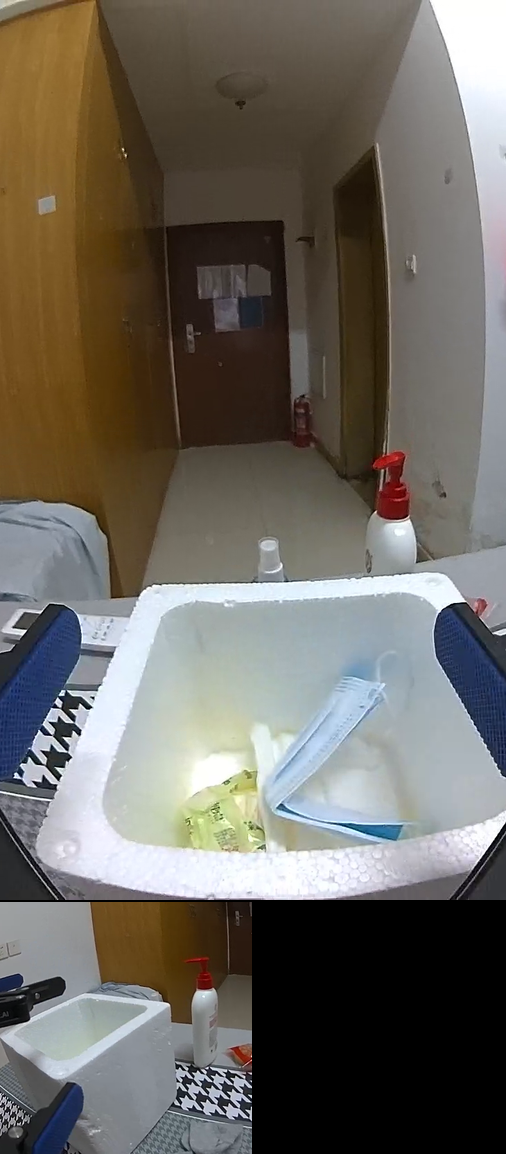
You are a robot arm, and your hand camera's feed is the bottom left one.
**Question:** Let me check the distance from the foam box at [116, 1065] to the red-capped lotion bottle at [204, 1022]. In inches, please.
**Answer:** Roughly 8.0 inches.

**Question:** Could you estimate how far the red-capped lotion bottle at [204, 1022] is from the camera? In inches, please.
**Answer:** Roughly 14.0 inches.

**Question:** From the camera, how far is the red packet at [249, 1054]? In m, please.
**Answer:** Roughly 0.364 meters.

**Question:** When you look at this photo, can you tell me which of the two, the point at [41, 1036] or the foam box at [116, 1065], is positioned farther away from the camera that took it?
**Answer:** The point at [41, 1036].

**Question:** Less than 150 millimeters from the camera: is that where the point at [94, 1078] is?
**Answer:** Nope.

